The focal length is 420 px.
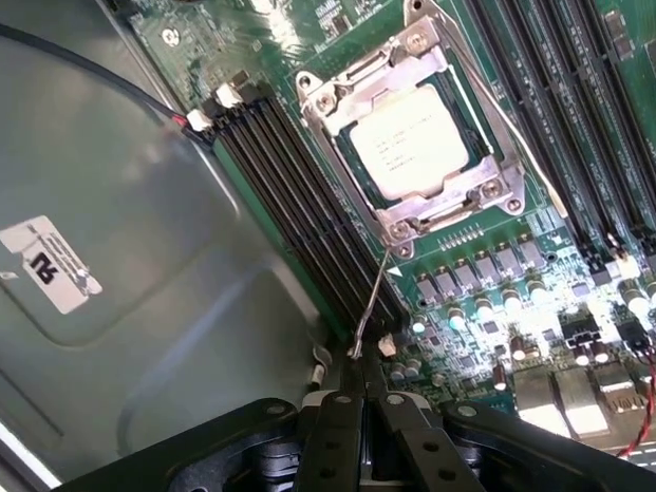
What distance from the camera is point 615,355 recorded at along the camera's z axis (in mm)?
206

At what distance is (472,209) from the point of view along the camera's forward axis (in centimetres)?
19.1

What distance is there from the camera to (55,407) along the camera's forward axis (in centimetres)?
11.6

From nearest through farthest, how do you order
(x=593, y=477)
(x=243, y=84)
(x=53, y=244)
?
1. (x=593, y=477)
2. (x=53, y=244)
3. (x=243, y=84)

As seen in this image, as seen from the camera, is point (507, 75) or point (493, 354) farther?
point (493, 354)

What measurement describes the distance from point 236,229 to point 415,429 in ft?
0.50

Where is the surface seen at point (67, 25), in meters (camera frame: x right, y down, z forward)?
(-0.110, -0.093, 0.175)

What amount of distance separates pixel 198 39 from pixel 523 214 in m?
0.17

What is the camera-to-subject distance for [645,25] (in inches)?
5.93

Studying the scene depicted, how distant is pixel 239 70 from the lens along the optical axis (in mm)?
199

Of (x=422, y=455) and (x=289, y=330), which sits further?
(x=289, y=330)

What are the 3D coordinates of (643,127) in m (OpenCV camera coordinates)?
(0.125, -0.047, 0.163)

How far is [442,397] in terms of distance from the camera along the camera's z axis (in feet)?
0.82

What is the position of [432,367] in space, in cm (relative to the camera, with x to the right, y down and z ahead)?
(6.2, 7.2, 24.3)

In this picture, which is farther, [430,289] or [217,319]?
[430,289]

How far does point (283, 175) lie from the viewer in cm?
21.4

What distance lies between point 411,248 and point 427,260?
1.1 cm

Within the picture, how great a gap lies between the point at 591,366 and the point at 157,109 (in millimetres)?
253

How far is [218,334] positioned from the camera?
0.18 m

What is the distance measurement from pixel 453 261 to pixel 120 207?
6.05 inches

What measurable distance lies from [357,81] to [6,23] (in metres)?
0.13

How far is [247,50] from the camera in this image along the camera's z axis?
0.19 metres

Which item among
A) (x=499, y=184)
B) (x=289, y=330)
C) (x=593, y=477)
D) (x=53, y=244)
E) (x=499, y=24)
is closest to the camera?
(x=593, y=477)
